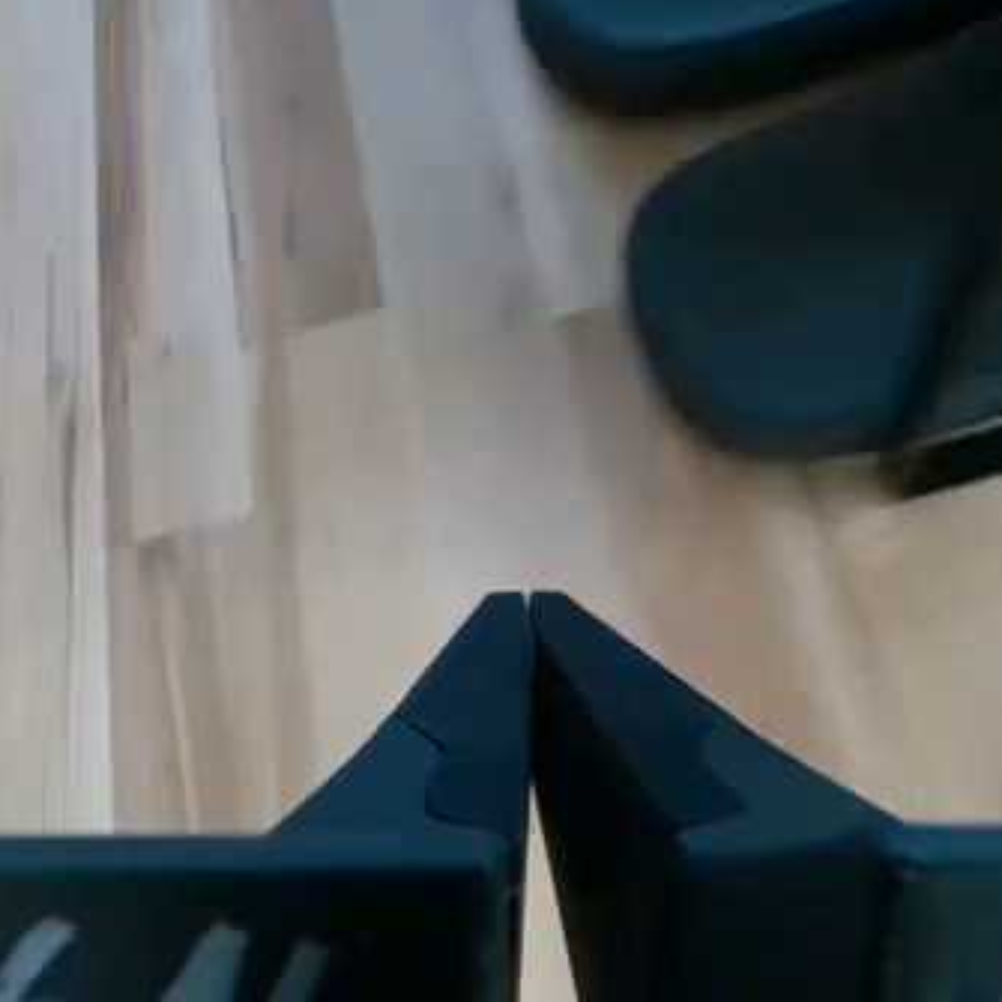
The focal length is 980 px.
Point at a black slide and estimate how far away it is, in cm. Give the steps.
Position in the image: (686, 16)
Edges: (521, 19), (982, 19)
Span in the image = 982 - 521 = 461 px
True span ~ 11.6 cm
Depth = focal length * true span / span in the image = 980 * 11.6 / 461 = 24.7 cm
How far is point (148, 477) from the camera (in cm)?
26.9
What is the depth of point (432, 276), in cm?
26.9
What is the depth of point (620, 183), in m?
0.27
